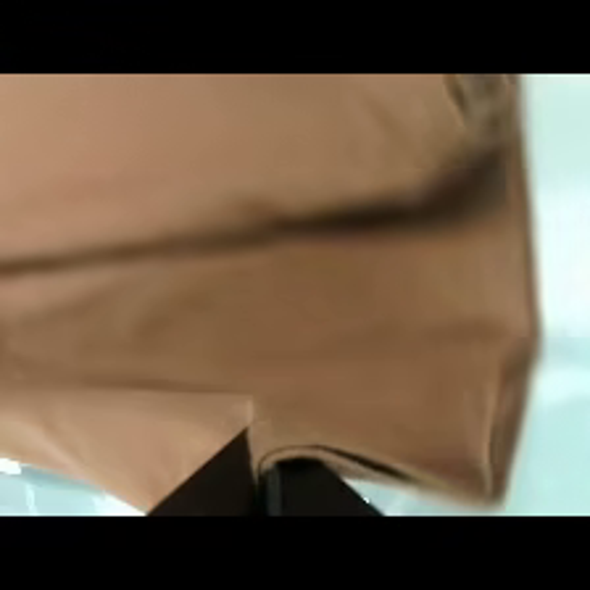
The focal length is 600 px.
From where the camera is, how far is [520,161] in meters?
0.190

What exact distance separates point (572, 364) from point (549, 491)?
51 millimetres

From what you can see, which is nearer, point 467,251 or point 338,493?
point 338,493

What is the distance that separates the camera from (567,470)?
21.4cm

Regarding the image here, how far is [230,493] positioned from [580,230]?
13.4 centimetres

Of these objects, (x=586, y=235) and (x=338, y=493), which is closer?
(x=338, y=493)

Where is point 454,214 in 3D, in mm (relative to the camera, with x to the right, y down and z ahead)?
(68, -39, 208)

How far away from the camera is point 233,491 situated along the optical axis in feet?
0.470

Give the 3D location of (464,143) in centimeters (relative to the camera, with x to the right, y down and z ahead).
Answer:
(6.8, -6.0, 19.8)

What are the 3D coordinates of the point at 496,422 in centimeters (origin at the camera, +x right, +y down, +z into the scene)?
(8.9, 3.5, 22.5)

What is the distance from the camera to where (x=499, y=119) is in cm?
18.9

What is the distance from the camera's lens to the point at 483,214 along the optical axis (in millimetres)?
203

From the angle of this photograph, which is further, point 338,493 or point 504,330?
point 504,330

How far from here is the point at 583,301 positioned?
0.192 meters

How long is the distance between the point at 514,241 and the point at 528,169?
0.076 ft

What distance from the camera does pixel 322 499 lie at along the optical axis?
138 mm

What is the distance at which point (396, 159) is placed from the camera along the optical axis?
0.693 feet

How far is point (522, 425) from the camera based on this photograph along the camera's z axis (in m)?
0.219

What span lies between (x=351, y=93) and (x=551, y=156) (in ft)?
0.227

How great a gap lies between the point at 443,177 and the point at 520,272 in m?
0.041
